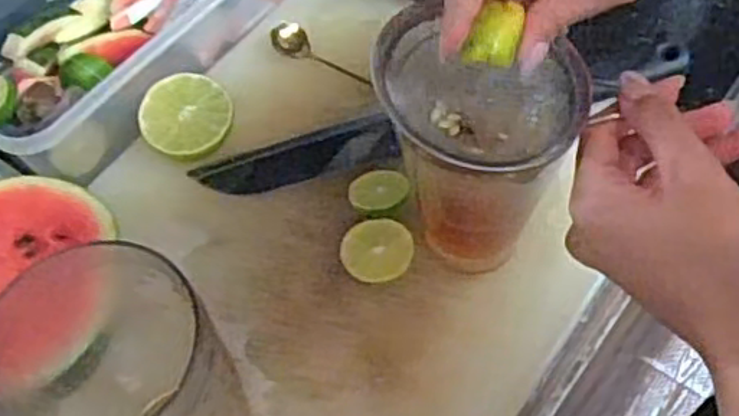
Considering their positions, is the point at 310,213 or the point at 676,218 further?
the point at 310,213

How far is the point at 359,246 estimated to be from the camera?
0.475 meters

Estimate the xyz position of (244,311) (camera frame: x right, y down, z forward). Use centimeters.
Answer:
(-7.3, 6.0, 47.8)

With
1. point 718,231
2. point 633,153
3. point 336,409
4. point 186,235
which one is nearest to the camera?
point 718,231

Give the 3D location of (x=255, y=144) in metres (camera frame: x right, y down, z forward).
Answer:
(-0.074, -0.041, 0.531)

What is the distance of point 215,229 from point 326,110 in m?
0.109

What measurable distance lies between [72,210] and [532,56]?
0.255 meters

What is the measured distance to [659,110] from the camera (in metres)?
0.342

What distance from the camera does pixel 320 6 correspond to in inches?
23.29

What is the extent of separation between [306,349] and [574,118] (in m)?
0.200

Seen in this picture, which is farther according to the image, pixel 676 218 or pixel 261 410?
pixel 261 410

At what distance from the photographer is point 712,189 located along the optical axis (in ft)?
1.045

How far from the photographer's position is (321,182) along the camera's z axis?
1.705 feet

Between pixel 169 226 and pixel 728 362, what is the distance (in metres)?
0.333

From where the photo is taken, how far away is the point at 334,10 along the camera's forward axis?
0.591 m

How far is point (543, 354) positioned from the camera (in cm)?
46.2

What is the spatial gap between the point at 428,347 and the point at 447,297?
3.2cm

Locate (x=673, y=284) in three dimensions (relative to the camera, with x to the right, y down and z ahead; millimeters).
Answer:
(119, 30, 320)

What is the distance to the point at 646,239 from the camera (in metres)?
0.323

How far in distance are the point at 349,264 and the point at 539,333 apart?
0.115 meters

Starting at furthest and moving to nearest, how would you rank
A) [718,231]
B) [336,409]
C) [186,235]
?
[186,235] > [336,409] > [718,231]

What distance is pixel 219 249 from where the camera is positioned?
502 mm

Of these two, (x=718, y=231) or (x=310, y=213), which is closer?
(x=718, y=231)
